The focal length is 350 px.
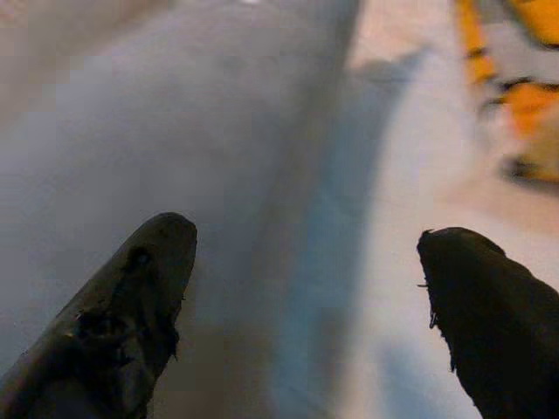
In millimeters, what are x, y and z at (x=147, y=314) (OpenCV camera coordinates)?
(-26, 21, 70)

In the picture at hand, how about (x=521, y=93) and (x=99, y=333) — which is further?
(x=521, y=93)

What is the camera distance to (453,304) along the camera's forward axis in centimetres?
8.5

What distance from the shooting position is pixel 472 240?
0.284 ft

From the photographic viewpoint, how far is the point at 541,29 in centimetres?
22.1

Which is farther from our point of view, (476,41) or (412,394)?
(476,41)

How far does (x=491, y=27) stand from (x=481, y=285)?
245mm

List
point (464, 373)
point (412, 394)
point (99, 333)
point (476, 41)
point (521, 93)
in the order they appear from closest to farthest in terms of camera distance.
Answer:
1. point (99, 333)
2. point (464, 373)
3. point (412, 394)
4. point (521, 93)
5. point (476, 41)

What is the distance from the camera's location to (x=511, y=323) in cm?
6.6

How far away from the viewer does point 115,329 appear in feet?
0.203

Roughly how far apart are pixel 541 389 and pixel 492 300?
16 millimetres

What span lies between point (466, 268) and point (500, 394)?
0.083ft

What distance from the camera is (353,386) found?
0.185 meters

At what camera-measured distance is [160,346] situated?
0.074 m

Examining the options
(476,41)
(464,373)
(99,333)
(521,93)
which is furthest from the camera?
(476,41)

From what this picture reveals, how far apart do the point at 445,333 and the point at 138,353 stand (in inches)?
2.79

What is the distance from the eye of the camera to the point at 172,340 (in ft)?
0.263

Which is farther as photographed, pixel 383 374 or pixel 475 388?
pixel 383 374

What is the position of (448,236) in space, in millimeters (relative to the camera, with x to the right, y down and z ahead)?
(43, 8, 92)

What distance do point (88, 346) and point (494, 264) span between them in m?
0.079

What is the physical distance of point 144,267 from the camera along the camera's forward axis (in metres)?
0.073

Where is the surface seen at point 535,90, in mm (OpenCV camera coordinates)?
(144, -66, 201)
